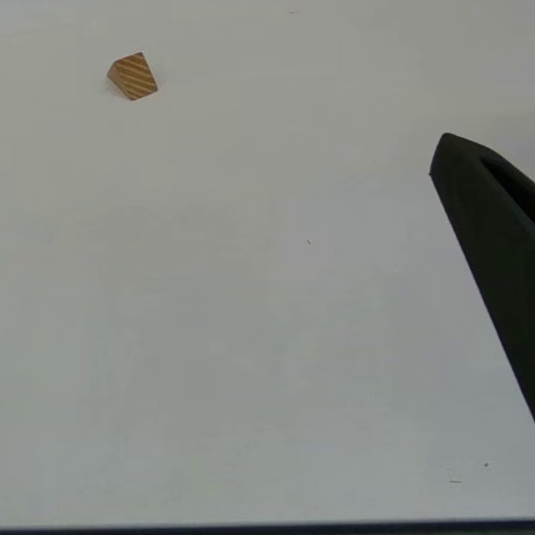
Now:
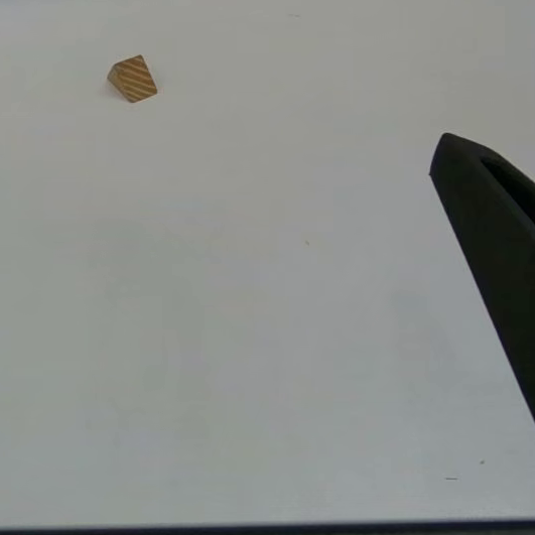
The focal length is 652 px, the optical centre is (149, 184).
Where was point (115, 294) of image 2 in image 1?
[115, 294]
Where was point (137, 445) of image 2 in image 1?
[137, 447]
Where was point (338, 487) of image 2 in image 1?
[340, 489]
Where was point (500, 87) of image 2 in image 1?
[503, 85]
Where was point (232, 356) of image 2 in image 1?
[233, 356]
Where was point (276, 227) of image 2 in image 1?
[277, 226]
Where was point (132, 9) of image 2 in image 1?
[132, 6]
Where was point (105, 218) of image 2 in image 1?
[105, 216]
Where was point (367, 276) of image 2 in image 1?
[369, 276]
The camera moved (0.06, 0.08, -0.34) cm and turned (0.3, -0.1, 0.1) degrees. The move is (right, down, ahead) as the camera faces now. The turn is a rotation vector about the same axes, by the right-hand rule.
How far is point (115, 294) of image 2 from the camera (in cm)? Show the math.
Same point in image 1: (115, 294)
Lens distortion: small
Corrected for the turn = (115, 294) rotated by (-0.3, 0.1, -0.1) degrees = (116, 298)
Shift in y = 298 - 294 = 4 px, too small to triangulate
Depth by eye ≈ 37.5 cm
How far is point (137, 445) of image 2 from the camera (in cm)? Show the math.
Same point in image 1: (137, 447)
Lens distortion: small
Corrected for the turn = (137, 447) rotated by (-0.3, 0.1, -0.1) degrees = (139, 451)
Shift in y = 451 - 445 = 6 px, too small to triangulate
Depth by eye ≈ 30.5 cm
